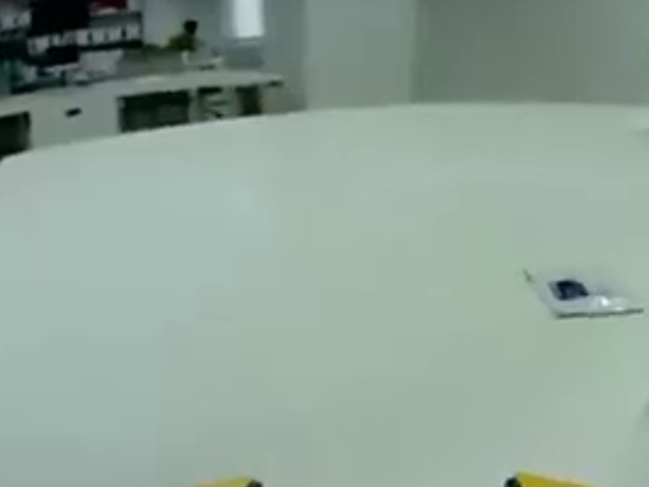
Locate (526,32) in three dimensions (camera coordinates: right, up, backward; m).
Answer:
(1.241, 1.333, -2.851)

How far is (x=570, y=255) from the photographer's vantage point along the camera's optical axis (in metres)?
0.36

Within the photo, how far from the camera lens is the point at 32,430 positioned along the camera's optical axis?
0.20 m

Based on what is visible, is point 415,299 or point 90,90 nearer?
point 415,299

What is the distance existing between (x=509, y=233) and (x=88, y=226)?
1.243 ft

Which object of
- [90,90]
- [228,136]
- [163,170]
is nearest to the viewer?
[163,170]

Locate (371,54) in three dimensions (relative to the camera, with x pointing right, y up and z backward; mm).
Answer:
(256, 1082, -2799)

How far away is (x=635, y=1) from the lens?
2.15m

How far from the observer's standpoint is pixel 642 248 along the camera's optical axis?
369 millimetres

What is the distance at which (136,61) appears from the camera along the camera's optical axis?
4.03 metres

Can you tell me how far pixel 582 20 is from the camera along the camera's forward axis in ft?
8.13

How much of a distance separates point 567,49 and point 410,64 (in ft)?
3.13

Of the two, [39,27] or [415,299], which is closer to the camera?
[415,299]

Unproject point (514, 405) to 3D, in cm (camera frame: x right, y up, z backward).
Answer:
(8.4, -7.3, -21.1)

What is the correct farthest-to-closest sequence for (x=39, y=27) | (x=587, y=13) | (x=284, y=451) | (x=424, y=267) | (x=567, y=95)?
(x=39, y=27)
(x=567, y=95)
(x=587, y=13)
(x=424, y=267)
(x=284, y=451)

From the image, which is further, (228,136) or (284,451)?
(228,136)

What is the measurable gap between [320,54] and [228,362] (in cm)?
265.6

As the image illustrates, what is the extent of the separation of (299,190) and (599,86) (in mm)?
2638

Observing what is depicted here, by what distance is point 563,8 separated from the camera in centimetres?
256.6

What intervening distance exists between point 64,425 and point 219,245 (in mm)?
210

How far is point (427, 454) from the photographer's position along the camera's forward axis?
0.19 m

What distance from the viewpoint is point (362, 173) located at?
59.1 centimetres

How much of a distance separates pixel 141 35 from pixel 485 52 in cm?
354.0
